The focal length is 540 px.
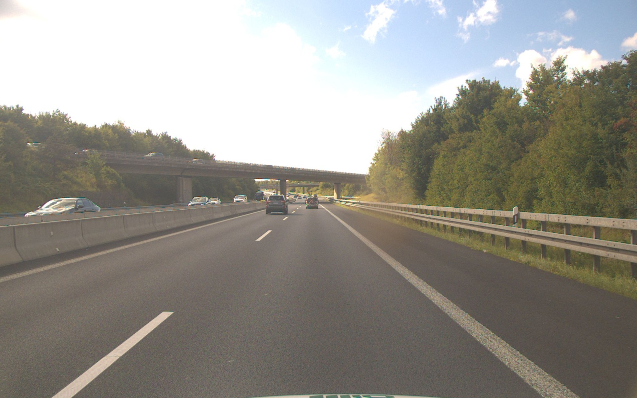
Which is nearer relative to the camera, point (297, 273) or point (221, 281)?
point (221, 281)

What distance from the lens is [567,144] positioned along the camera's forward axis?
19795 millimetres

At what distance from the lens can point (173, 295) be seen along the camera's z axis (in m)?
8.49

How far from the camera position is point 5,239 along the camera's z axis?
11.6m

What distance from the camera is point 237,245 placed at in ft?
55.8

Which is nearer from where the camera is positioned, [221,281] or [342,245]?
[221,281]

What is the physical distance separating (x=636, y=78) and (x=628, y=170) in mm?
3474

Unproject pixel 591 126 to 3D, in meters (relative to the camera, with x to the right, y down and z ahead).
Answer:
(9.32, -2.29, 18.62)

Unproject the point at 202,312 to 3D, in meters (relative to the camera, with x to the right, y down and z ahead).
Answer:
(-1.64, 1.51, 7.24)

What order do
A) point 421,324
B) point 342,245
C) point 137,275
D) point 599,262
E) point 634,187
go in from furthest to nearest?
point 342,245, point 634,187, point 599,262, point 137,275, point 421,324

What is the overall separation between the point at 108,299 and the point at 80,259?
215 inches

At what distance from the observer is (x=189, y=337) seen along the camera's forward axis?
236 inches

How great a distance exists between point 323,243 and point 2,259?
9717 millimetres

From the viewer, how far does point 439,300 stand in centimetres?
820

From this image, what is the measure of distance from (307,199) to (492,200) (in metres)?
46.8

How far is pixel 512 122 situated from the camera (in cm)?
2741

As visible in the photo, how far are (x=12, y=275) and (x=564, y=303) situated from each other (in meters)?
9.93

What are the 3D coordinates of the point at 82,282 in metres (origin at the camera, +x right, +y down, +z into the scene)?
(-4.34, 1.48, 9.63)

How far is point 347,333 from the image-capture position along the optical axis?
20.3ft

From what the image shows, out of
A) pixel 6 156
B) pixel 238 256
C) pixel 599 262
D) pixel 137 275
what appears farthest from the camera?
pixel 6 156

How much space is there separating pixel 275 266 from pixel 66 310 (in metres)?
5.57

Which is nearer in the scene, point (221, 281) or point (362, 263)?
point (221, 281)

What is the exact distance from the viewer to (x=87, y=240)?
15.7m
